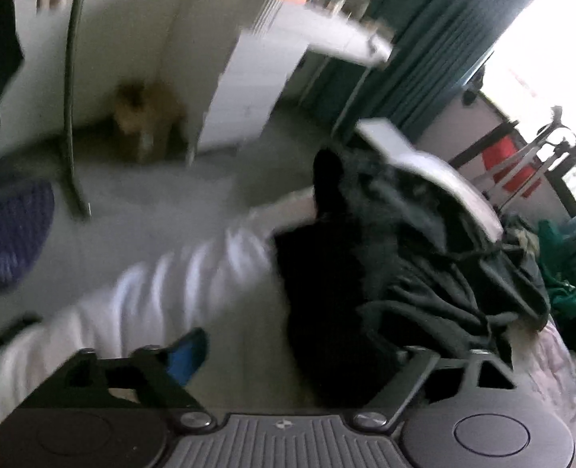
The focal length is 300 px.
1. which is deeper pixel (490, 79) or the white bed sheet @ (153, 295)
pixel (490, 79)
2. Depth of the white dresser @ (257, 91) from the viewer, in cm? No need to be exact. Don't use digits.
one hundred nineteen centimetres
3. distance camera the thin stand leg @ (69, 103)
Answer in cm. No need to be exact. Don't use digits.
seventy-nine centimetres
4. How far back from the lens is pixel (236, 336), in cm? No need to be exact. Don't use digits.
twenty-five centimetres
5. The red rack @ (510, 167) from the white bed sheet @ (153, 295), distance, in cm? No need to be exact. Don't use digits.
one hundred sixty centimetres
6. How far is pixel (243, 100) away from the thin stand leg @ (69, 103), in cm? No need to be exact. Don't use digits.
seventy-one centimetres
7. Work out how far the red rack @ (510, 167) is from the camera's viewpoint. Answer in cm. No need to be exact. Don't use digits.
one hundred eighteen centimetres
